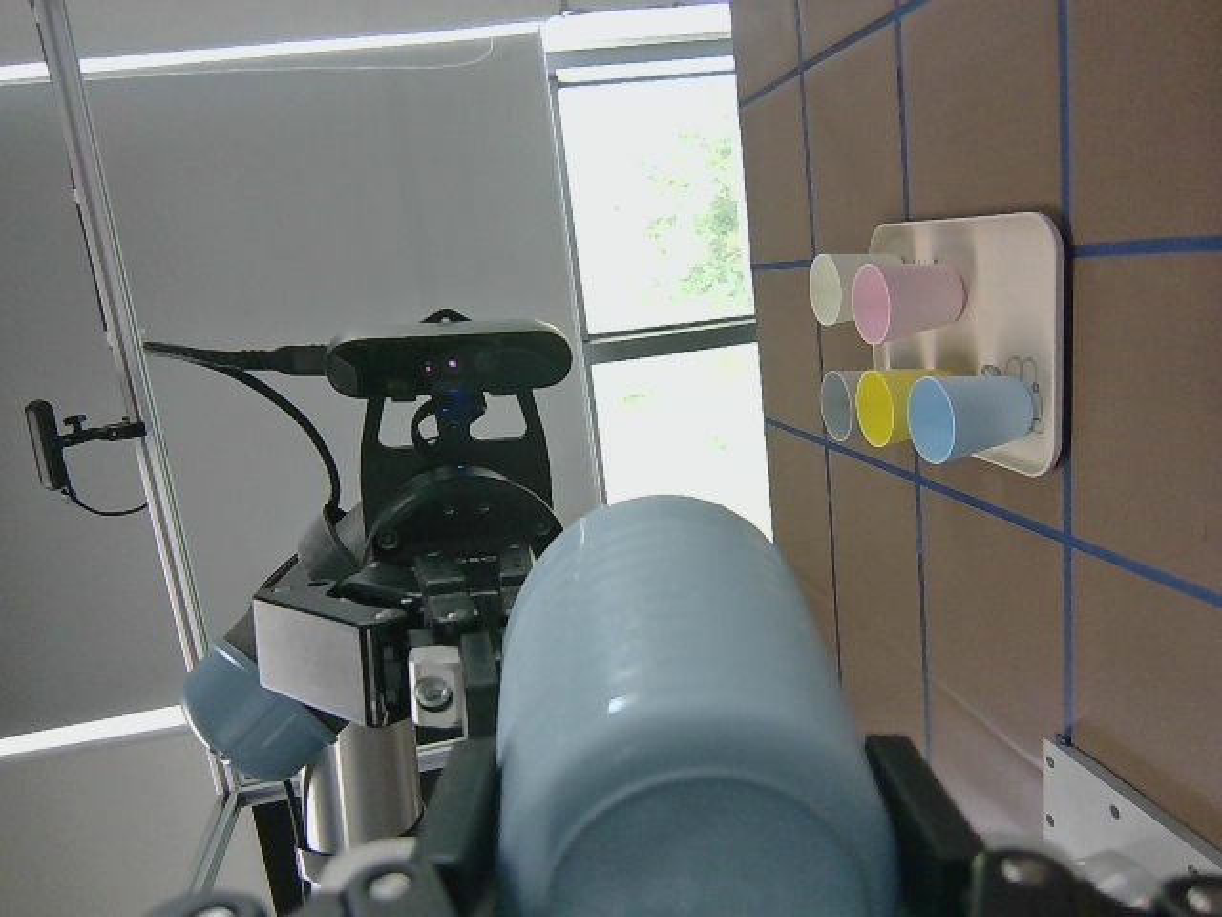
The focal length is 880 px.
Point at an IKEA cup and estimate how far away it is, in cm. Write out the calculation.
Pixel: (881, 400)
Opposite edges: (899, 369), (899, 442)
Apparent span = 442 - 369 = 73 px
Real span ≈ 7.0 cm
Depth = focal length * real span / apparent span = 880 * 7.0 / 73 = 84.4 cm
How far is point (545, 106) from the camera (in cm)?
236.8
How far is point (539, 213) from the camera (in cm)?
243.4
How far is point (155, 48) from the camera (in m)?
2.128
